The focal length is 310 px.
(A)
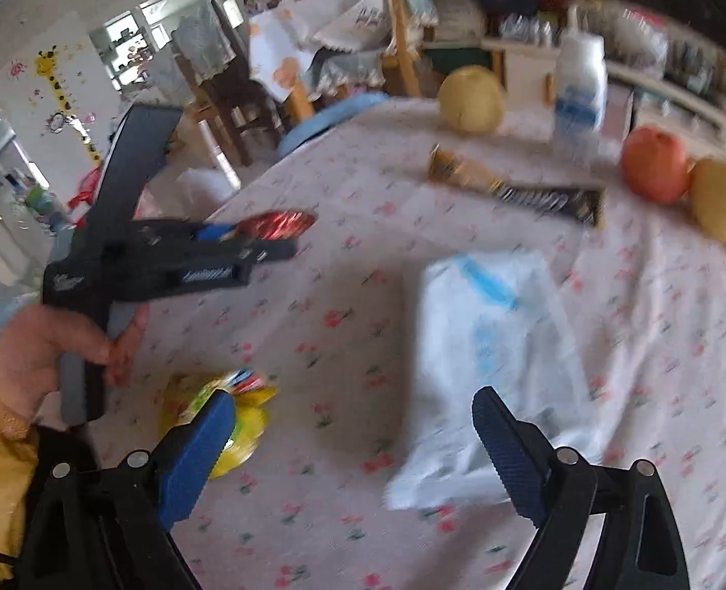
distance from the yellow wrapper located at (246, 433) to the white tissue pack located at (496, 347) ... 134 millimeters
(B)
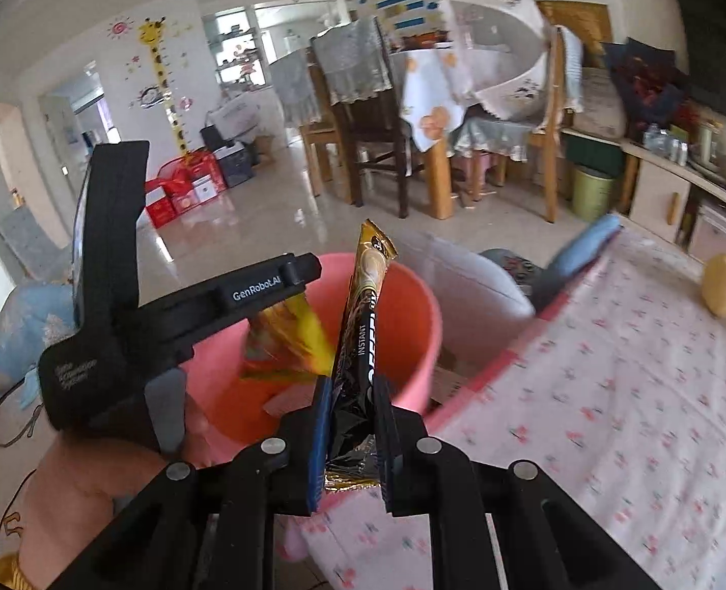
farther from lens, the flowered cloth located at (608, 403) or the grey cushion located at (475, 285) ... the grey cushion
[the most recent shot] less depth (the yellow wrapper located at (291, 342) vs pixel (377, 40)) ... the yellow wrapper located at (291, 342)
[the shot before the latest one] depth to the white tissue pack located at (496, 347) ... 151 millimeters
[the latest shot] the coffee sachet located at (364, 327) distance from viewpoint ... 131 millimeters
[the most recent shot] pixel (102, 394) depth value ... 71 millimeters
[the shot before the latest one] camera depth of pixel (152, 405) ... 182 millimeters
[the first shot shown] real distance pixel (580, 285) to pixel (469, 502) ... 142 millimeters
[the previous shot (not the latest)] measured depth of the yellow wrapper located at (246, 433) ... 138 millimeters
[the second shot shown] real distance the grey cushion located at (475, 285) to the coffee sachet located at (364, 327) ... 233 millimeters
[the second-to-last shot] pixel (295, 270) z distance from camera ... 230 millimeters
